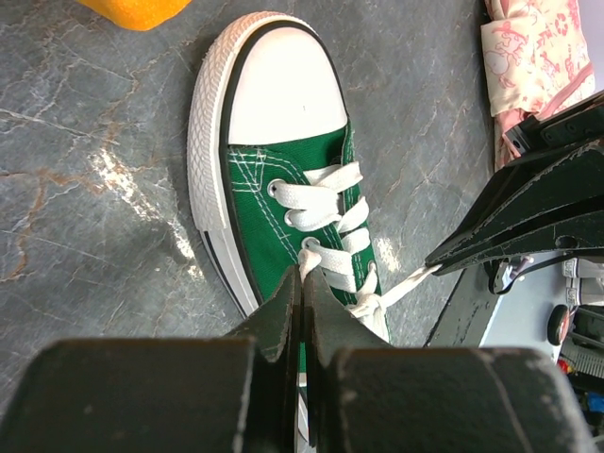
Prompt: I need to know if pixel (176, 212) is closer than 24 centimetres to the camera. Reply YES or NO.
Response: YES

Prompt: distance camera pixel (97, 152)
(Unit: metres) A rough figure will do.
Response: 0.15

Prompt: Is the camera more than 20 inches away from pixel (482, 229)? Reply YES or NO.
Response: NO

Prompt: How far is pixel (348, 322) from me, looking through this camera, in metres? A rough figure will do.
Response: 0.09

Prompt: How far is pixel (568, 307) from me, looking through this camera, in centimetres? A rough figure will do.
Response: 80

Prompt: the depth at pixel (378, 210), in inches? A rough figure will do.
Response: 11

